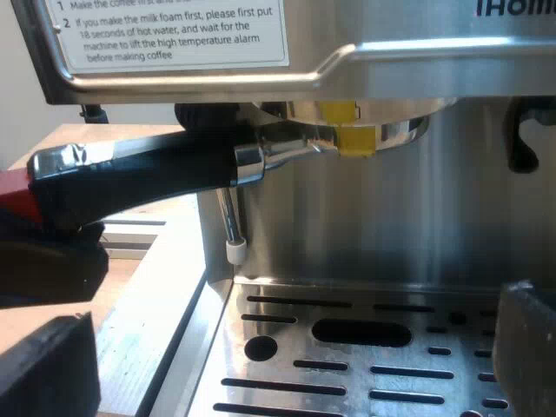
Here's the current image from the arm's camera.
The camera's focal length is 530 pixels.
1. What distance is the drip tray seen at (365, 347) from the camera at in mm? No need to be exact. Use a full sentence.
The estimated depth of the drip tray seen at (365, 347) from the camera is 297 mm.
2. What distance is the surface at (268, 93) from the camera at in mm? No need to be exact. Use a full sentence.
The estimated depth of the surface at (268, 93) from the camera is 159 mm.
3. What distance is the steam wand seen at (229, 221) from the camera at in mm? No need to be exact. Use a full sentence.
The estimated depth of the steam wand seen at (229, 221) from the camera is 321 mm.
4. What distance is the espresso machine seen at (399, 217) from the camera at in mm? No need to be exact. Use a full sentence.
The estimated depth of the espresso machine seen at (399, 217) from the camera is 311 mm.
